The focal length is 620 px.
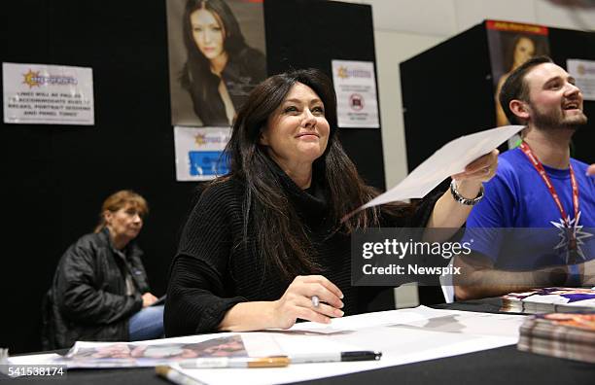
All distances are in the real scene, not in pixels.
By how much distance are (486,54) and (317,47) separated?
118 cm

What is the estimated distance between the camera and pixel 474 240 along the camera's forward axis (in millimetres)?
1480

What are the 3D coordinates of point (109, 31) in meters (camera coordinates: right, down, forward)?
(-1.07, -0.92, 3.51)

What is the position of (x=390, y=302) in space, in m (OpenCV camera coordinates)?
(0.59, 0.71, 3.94)

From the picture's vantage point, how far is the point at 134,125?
11.7 feet

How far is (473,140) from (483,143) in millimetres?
22

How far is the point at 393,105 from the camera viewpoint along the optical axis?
5.89 metres

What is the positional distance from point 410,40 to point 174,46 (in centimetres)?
303

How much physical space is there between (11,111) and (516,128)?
9.74 ft

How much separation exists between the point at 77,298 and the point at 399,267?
246cm

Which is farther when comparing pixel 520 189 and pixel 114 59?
pixel 114 59

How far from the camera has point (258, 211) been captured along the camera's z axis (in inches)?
63.6

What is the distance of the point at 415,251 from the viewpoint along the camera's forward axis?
1347 millimetres

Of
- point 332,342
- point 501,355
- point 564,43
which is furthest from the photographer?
point 564,43

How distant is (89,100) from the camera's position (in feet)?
11.3

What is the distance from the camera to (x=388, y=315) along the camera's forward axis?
1.24 meters

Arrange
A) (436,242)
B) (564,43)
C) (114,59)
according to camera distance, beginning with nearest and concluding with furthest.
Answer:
(436,242) → (114,59) → (564,43)

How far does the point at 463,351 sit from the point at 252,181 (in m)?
0.95

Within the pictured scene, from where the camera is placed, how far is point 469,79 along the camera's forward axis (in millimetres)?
4375

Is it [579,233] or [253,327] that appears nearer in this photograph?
[253,327]

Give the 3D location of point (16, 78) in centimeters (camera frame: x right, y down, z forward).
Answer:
(-151, -61, 330)

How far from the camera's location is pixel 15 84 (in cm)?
329

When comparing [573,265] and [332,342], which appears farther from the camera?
[573,265]
